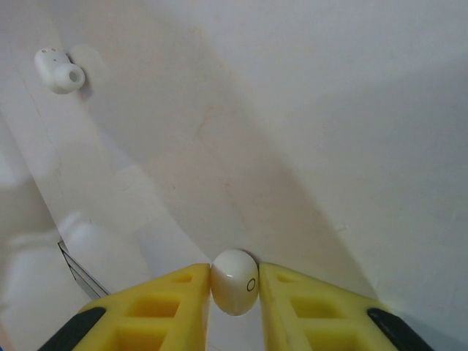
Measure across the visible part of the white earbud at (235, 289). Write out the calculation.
True size ~ 2.0 cm
Endpoints: (235, 249), (235, 315)
Size in pixels = 315 - 249 = 66 px
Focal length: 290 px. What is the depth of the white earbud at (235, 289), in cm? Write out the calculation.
Distance = focal length * true size / size in pixels = 290 * 2.0 / 66 = 8.8 cm
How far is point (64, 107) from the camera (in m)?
0.176
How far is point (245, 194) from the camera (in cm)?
8.4
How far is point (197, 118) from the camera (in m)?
0.086
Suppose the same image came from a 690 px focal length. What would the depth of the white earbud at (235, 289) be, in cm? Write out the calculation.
Distance = focal length * true size / size in pixels = 690 * 2.0 / 66 = 20.9 cm
